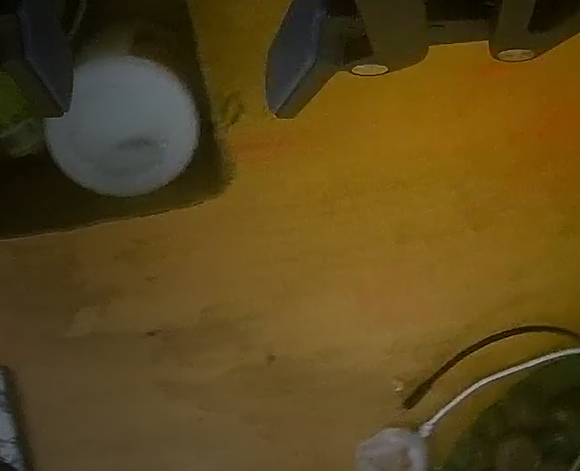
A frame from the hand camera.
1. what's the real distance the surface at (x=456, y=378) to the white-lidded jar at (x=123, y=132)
Around 27.1 cm.
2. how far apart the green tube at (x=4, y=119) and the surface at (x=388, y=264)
Around 20.6 cm.
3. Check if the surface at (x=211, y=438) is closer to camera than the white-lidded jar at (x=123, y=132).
Nope.
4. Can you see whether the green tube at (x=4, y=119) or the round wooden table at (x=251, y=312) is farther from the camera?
The round wooden table.
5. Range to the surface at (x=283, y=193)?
Around 32.4 cm.
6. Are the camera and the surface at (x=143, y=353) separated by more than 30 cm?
Yep.
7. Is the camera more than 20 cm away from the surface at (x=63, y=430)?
Yep.
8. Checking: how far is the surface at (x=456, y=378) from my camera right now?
Around 40.5 cm.
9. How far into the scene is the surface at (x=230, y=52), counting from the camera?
Around 28.3 cm.
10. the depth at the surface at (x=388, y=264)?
Around 35.3 cm.
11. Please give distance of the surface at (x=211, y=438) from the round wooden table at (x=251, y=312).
Around 10.8 cm.
